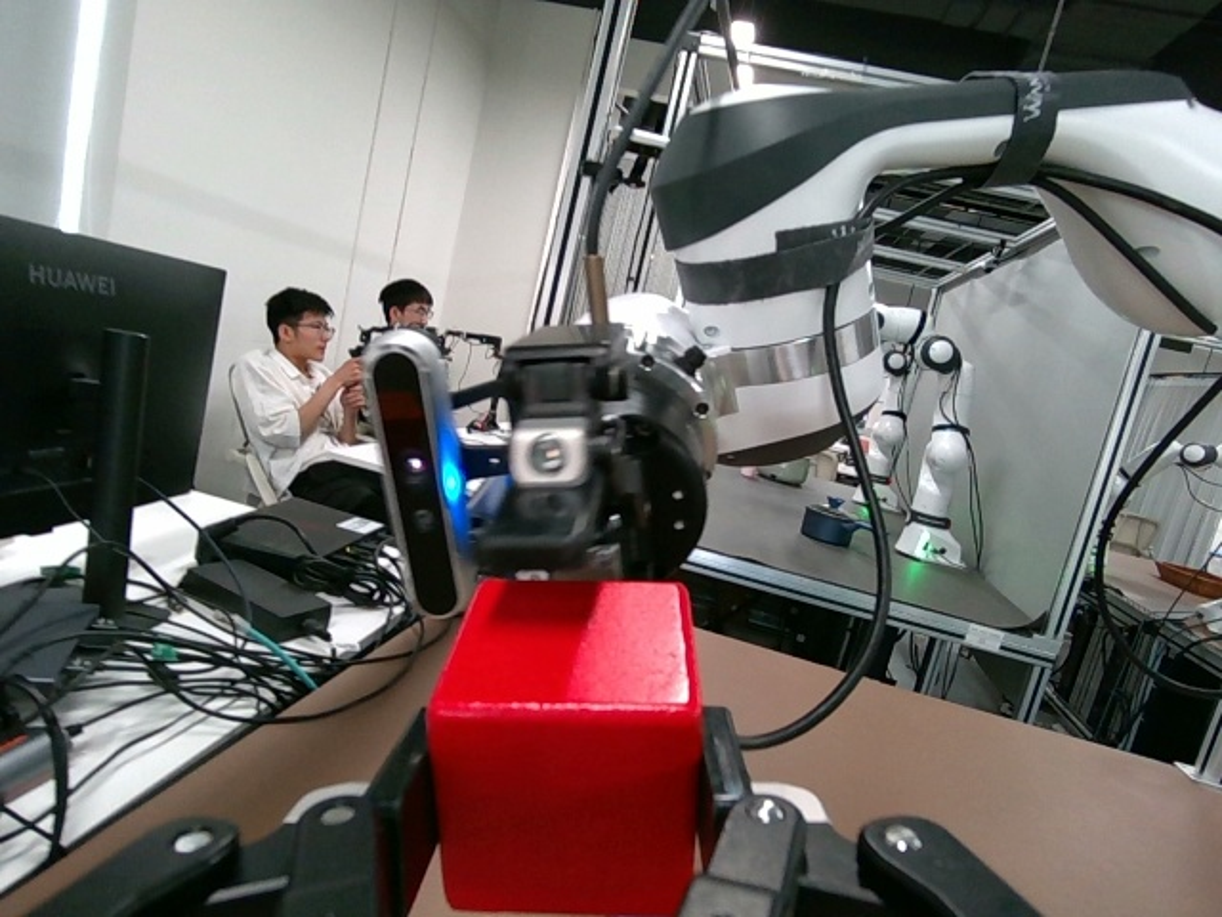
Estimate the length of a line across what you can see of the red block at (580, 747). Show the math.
Physical size ≈ 4.8 cm
Opposite edges: (430, 745), (701, 749)
Size in pixels = √((701 - 430)² + (749 - 745)²) = 271 px
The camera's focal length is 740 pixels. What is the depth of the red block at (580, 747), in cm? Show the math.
Depth = focal length × physical size / size in pixels = 740 × 4.8 / 271 = 13.1 cm
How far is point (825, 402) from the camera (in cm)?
38.0
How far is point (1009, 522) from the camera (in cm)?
218.0
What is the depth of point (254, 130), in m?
3.037
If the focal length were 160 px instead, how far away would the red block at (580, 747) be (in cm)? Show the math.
Depth = focal length × physical size / size in pixels = 160 × 4.8 / 271 = 2.8 cm
